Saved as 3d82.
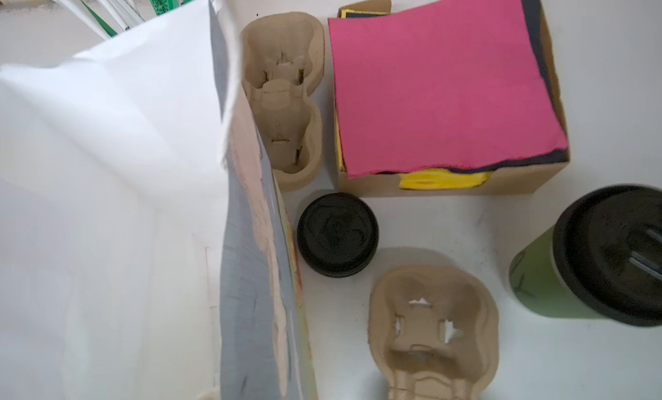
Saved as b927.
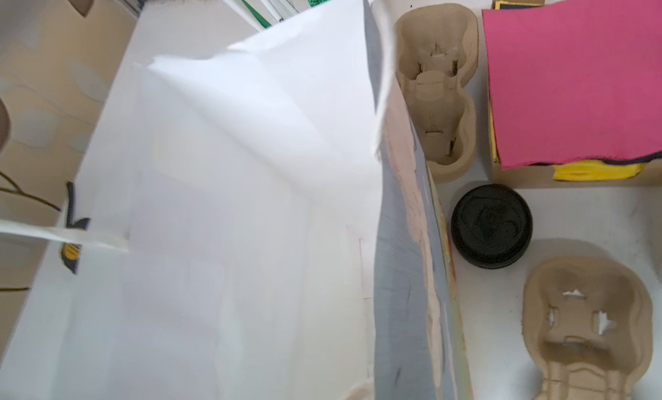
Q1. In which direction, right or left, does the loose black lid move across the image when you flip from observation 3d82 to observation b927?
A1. right

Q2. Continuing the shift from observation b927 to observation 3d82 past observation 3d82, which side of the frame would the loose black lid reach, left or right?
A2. left

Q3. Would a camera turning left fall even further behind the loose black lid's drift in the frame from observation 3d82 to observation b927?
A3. yes

